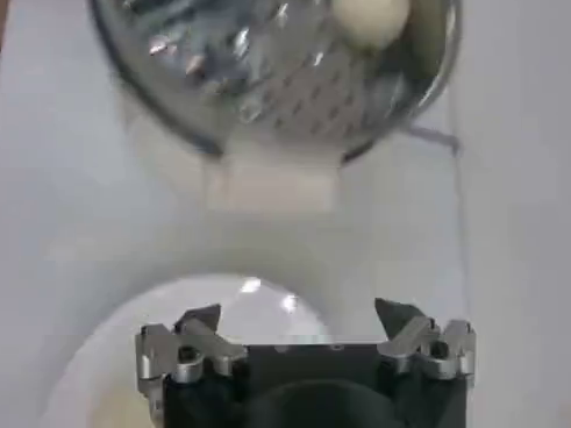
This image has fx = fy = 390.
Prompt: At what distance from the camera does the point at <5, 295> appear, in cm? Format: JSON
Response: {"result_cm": 36.0}

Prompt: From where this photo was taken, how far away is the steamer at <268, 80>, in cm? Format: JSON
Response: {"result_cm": 33.2}

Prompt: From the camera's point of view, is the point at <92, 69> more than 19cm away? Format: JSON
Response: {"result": true}

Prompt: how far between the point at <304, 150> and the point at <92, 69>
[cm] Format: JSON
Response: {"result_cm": 31.1}

